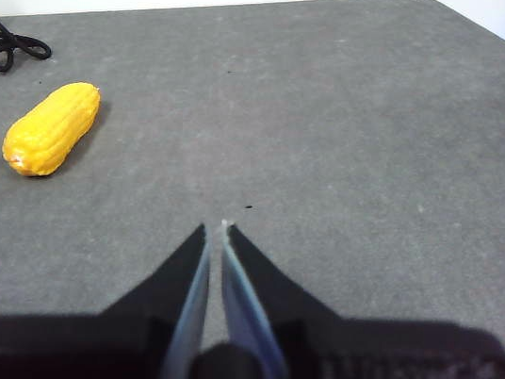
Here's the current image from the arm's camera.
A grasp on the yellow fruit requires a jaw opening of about 4.6 cm.
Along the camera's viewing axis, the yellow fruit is 33.2 cm out.
